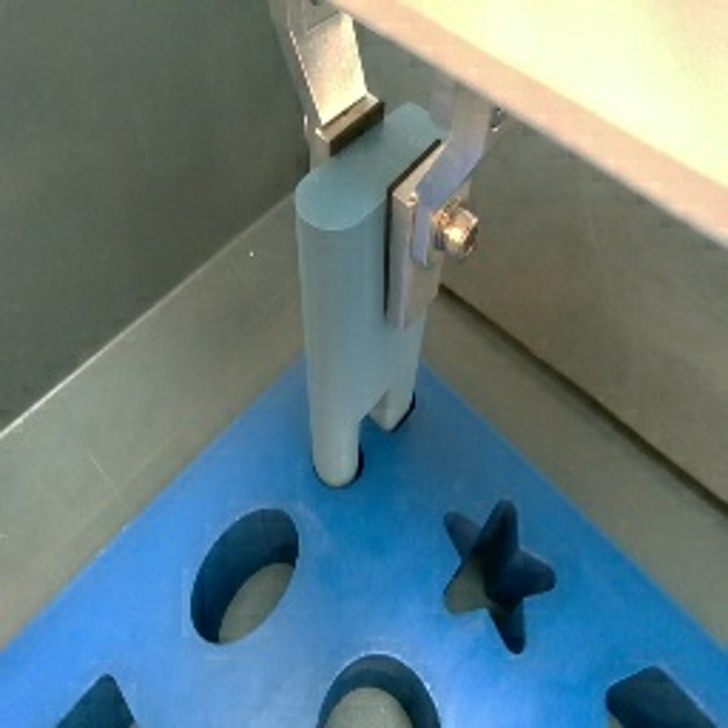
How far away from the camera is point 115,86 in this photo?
0.24m

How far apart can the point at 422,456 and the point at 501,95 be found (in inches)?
5.52

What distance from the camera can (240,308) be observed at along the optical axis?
0.980 feet

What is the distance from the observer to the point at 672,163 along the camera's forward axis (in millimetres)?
61

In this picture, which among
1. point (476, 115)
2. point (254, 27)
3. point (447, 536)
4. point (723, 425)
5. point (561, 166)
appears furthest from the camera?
point (254, 27)

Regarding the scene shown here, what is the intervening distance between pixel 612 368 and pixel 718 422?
0.05 m

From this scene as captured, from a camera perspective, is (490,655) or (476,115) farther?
(490,655)

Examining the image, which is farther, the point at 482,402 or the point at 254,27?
the point at 254,27

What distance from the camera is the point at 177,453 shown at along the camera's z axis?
0.25 meters

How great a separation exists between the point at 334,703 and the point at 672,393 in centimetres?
21.9

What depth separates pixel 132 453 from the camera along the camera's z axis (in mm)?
246

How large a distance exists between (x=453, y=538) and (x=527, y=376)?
122 millimetres

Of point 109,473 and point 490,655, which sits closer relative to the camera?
point 490,655

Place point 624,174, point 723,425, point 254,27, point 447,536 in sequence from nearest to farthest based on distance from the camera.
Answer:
point 624,174 < point 447,536 < point 723,425 < point 254,27

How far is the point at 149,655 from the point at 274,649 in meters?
0.04

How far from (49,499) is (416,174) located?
228 mm

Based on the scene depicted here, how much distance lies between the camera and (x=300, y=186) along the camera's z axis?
0.12 m

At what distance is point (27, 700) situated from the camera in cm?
14.8

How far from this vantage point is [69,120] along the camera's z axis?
231 mm

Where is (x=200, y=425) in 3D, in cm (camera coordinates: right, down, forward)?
(-9.0, 2.7, 25.6)

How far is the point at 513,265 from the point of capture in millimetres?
286

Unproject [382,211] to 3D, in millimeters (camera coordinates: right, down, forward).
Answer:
(7, -31, 121)

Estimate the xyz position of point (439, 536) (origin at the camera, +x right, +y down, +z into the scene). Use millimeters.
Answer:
(34, 53, 180)
